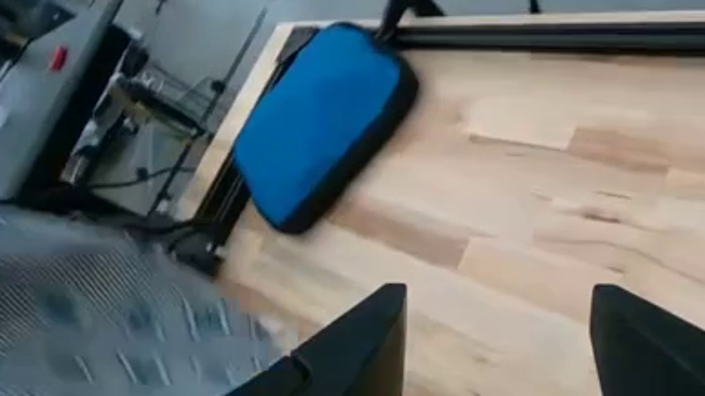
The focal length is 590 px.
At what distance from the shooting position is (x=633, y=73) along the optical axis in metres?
0.467

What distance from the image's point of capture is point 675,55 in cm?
44.3

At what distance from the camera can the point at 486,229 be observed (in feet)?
1.660

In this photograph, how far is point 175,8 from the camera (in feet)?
15.178

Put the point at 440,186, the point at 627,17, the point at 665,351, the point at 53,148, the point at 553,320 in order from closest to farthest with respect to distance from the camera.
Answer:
the point at 665,351 → the point at 553,320 → the point at 627,17 → the point at 440,186 → the point at 53,148

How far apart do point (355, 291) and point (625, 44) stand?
1.107ft

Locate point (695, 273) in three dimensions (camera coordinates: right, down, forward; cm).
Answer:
(22.9, 5.0, 36.4)

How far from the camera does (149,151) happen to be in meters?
3.426

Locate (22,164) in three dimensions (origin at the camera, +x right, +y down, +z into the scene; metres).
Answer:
(-0.549, -0.056, 1.095)

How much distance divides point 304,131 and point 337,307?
0.208m

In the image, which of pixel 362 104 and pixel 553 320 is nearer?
pixel 553 320

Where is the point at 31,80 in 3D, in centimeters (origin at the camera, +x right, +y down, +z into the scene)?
(-63.9, -23.7, 131.1)

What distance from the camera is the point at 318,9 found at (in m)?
3.048

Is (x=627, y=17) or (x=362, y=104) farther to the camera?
(x=362, y=104)

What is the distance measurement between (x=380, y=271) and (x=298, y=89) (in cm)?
25.2

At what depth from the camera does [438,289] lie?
0.516m

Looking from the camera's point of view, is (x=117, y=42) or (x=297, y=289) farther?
(x=117, y=42)

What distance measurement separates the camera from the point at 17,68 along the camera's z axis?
4.831 feet

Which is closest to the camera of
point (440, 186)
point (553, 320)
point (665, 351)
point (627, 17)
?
point (665, 351)

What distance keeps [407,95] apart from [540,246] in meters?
0.255

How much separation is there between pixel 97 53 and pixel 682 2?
1430 millimetres

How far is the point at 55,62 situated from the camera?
4.065 feet

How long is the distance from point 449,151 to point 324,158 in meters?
0.150
